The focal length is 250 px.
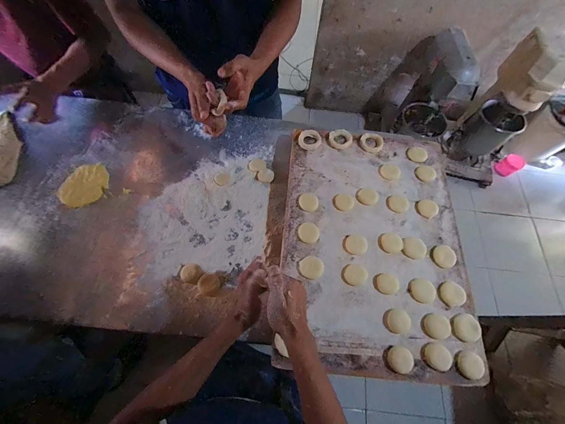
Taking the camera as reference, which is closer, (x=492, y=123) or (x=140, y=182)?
(x=140, y=182)

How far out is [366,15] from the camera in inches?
57.24

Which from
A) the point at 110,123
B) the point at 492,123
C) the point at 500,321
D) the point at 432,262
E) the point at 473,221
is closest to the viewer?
the point at 432,262

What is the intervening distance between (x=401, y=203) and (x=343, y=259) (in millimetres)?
216

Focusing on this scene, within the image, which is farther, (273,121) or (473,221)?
(473,221)

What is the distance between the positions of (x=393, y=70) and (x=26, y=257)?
6.692 feet

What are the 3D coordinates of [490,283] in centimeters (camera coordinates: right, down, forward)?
(127.0, 44.0, 152.4)

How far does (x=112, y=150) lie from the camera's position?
71.9 cm

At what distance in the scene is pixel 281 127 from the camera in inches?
30.38

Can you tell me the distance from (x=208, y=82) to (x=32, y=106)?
520 millimetres

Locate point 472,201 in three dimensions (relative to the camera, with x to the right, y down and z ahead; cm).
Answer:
(135.2, -7.3, 177.7)

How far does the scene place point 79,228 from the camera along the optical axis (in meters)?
0.638

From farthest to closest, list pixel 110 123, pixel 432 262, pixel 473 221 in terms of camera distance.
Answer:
pixel 473 221 > pixel 110 123 > pixel 432 262

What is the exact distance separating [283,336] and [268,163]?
1.575ft

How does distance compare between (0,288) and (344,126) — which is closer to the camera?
(0,288)

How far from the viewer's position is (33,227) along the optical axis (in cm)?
63.1

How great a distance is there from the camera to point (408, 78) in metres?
1.690

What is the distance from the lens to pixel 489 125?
59.88 inches

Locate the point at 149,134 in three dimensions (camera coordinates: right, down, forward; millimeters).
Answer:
(-393, -229, 739)

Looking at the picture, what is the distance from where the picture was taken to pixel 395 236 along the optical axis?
58.5 centimetres

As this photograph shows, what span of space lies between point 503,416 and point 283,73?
240.1 cm

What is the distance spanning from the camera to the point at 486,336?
1249mm

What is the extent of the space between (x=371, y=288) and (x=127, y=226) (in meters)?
0.608
